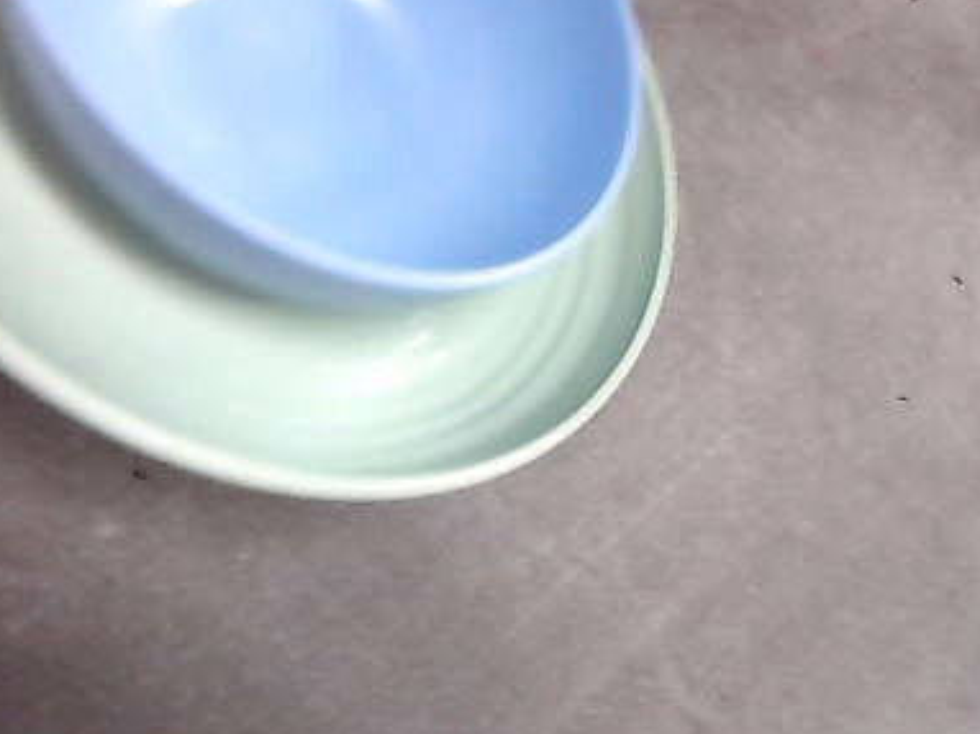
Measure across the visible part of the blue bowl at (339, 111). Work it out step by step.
True size ≈ 14.8 cm
Edges: (47, 115), (637, 115)
Size in the image = 637 - 47 = 590 px
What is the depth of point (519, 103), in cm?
34.0
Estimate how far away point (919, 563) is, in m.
0.436
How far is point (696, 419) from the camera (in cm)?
42.9
